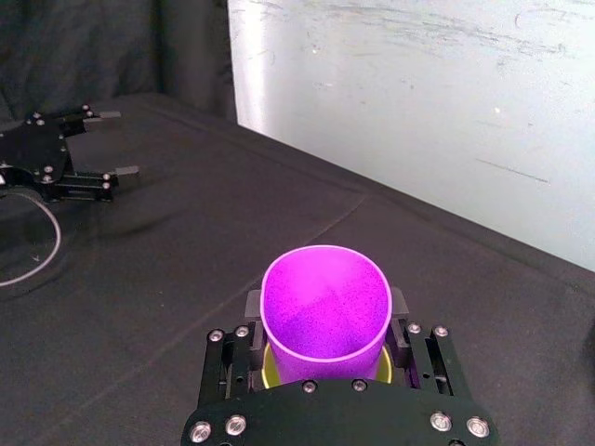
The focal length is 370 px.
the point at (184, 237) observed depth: 38.7 cm
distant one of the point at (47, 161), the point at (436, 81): the point at (436, 81)
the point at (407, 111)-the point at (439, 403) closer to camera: the point at (439, 403)
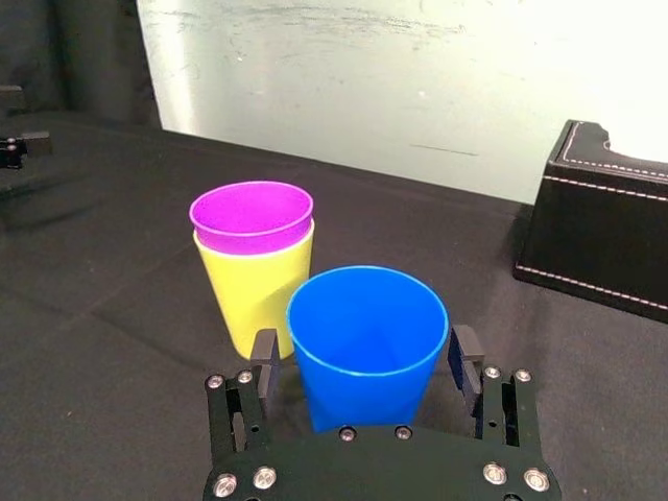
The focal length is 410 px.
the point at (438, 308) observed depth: 17.3 cm
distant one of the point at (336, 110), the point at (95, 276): the point at (336, 110)
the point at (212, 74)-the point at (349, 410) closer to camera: the point at (349, 410)
